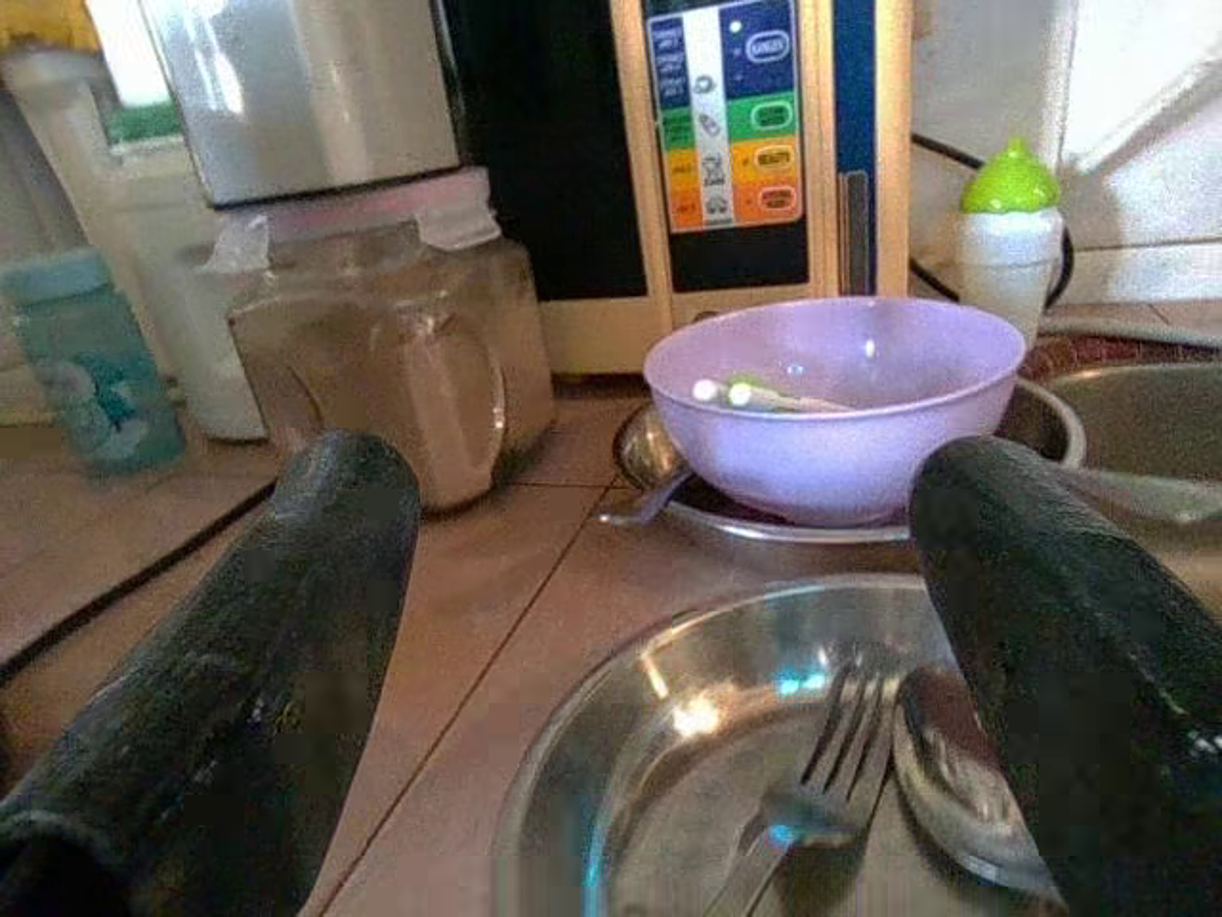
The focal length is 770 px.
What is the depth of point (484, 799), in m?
0.205
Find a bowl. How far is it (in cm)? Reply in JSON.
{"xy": [923, 371], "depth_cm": 31.7}
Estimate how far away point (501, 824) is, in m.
0.164
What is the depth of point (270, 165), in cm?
28.9
